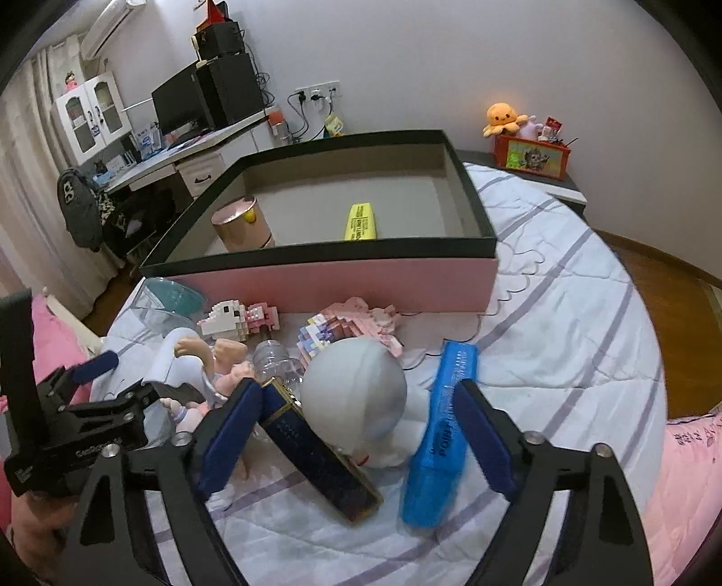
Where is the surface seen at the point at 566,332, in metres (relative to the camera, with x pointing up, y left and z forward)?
(-0.016, -0.142, 0.149)

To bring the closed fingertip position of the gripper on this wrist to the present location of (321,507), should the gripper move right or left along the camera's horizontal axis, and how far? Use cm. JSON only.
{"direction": "left", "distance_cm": 1.8}

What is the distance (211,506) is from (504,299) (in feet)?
0.764

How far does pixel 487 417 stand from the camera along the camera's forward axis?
78 millimetres

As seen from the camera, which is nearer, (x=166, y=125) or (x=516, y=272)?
(x=516, y=272)

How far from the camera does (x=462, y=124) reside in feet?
3.359

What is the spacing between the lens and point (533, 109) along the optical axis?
826mm

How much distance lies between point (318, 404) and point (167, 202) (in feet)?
6.755

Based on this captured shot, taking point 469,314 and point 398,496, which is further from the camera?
point 469,314

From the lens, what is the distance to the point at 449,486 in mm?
104

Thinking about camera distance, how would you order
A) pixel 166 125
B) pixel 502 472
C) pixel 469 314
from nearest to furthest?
pixel 502 472
pixel 469 314
pixel 166 125

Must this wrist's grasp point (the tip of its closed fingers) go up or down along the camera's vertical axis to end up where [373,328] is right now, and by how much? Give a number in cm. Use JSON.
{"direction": "up", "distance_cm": 2.5}

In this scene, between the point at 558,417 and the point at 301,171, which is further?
the point at 301,171

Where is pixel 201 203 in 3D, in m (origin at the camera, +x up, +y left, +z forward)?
(0.121, 0.177, 0.269)

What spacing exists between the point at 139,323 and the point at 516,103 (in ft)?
4.854

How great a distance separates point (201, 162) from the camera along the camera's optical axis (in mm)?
958

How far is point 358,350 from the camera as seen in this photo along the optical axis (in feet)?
0.334

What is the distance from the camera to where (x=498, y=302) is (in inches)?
6.97

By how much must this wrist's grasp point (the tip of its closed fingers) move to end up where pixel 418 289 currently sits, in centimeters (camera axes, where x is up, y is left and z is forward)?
(4.8, -3.7, 3.8)

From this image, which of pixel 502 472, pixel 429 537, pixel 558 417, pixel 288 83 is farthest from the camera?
pixel 288 83

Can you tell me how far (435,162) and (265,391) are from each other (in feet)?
1.055

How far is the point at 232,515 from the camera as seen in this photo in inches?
4.40

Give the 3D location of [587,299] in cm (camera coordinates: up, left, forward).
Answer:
(0.7, -17.8, 16.0)

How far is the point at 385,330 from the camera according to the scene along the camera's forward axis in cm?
15.7

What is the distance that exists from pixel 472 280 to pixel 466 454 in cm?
9.9

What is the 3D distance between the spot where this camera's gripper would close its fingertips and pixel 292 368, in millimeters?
50

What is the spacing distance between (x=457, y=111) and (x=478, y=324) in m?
1.289
